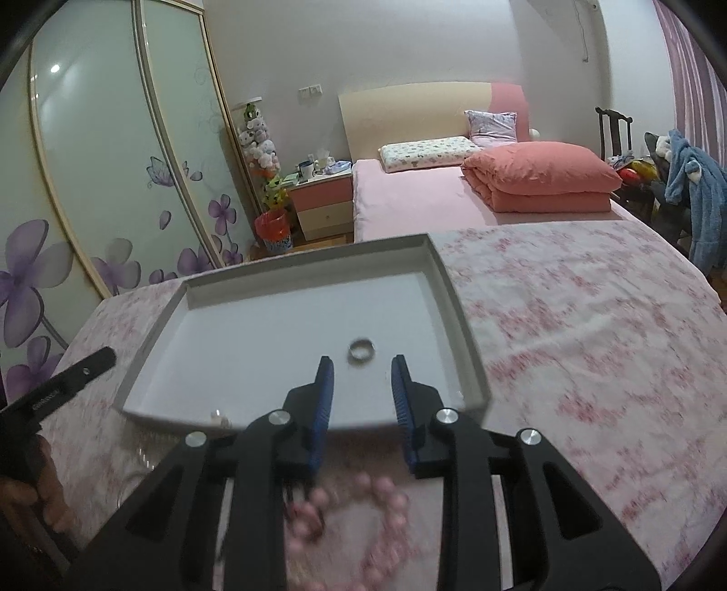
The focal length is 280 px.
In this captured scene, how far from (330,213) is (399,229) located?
1033 mm

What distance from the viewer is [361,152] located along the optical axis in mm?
1917

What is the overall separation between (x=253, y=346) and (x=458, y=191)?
4.225 feet

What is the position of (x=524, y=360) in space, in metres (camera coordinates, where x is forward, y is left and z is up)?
(0.191, -0.129, -0.050)

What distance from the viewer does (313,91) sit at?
1665 millimetres

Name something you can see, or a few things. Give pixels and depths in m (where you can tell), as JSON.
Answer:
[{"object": "pink beads", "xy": [364, 523], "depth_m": 0.126}, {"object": "ring", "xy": [361, 350]}]

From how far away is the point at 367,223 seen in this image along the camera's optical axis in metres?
1.142

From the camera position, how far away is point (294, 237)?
2159mm

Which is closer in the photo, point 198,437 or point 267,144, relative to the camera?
point 198,437

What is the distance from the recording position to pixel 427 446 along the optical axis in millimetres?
73

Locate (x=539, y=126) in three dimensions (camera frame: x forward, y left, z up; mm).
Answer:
(1722, -1539, 1481)

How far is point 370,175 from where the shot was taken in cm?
165.9

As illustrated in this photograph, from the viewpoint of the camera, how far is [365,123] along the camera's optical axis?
178.4 cm

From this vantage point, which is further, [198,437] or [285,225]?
[285,225]

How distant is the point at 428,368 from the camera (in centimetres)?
20.7

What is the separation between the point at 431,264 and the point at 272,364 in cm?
18.7

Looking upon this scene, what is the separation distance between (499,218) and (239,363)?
1074 millimetres

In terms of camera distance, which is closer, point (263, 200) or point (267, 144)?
point (267, 144)
